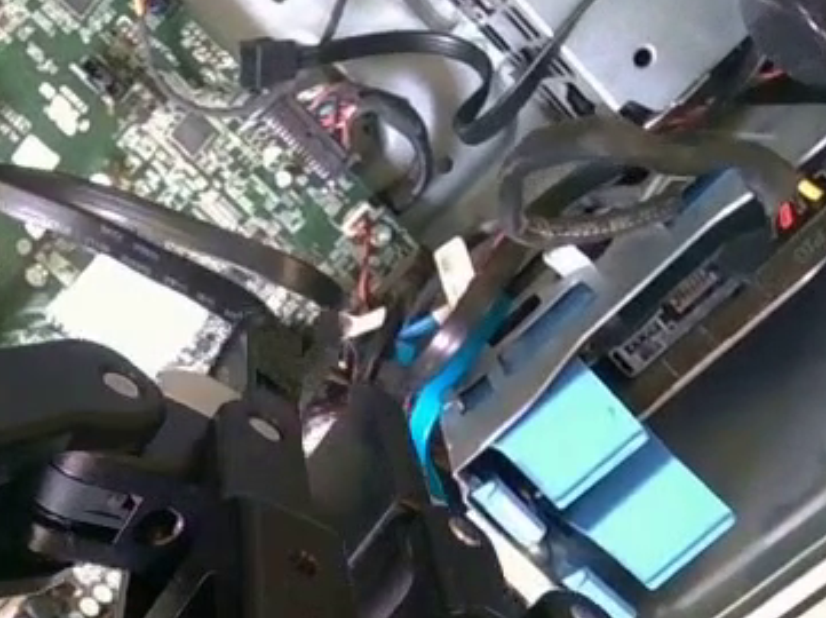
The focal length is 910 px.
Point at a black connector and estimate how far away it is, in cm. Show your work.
Position in the image: (271, 62)
Endpoints: (239, 64), (307, 64)
Span in the image = 307 − 239 = 68 px
True span ≈ 2.2 cm
Depth = focal length × true span / span in the image = 910 × 2.2 / 68 = 29.4 cm
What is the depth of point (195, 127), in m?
0.32
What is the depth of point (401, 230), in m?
0.32
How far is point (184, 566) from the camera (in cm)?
10.4
